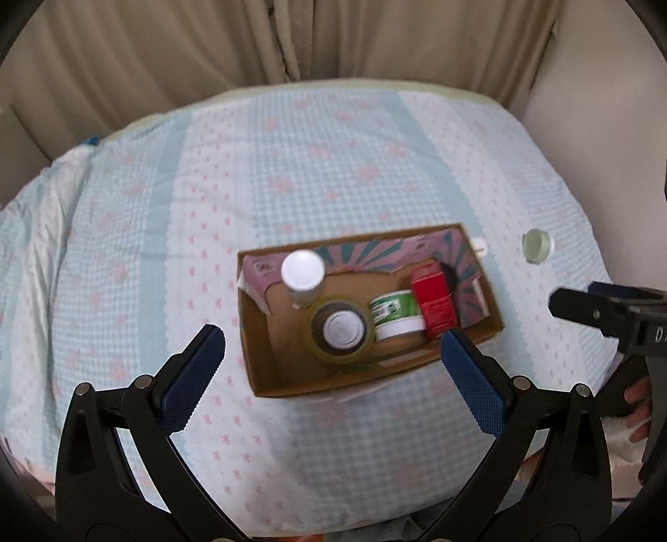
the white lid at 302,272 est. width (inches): 1.9
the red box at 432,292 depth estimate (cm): 31.4
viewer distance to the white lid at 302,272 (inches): 11.1
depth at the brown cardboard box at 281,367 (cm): 32.6
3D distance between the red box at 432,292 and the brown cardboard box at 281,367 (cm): 22.7
